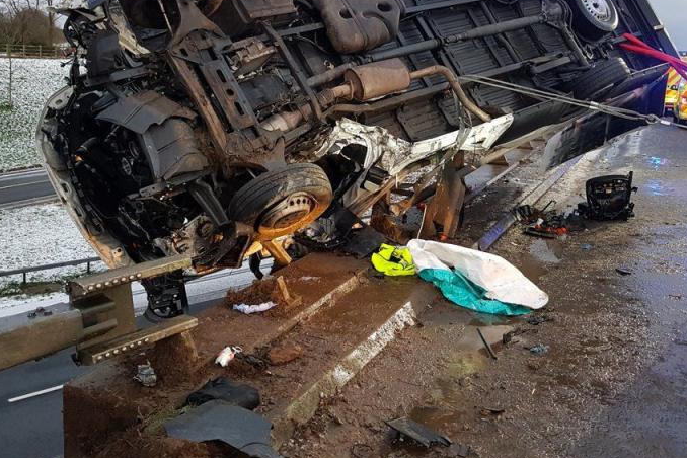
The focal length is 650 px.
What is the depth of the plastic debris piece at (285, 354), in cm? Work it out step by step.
Opposite edges: (266, 357), (303, 352)
Actual size ~ 16.8 cm
Size in the image = sqrt((303 - 266)**2 + (357 - 352)**2) = 37 px
Depth = focal length * actual size / size in the image = 650 * 16.8 / 37 = 295.1 cm
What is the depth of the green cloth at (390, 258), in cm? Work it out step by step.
Opposite edges: (369, 260), (413, 260)
Actual size ~ 28.2 cm
Size in the image = 413 - 369 = 44 px
Depth = focal length * actual size / size in the image = 650 * 28.2 / 44 = 416.6 cm
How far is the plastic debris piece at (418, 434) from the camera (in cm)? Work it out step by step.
Opposite edges: (388, 420), (446, 446)
Actual size ~ 25.4 cm
Size in the image = sqrt((446 - 388)**2 + (446 - 420)**2) = 64 px
Depth = focal length * actual size / size in the image = 650 * 25.4 / 64 = 258.0 cm
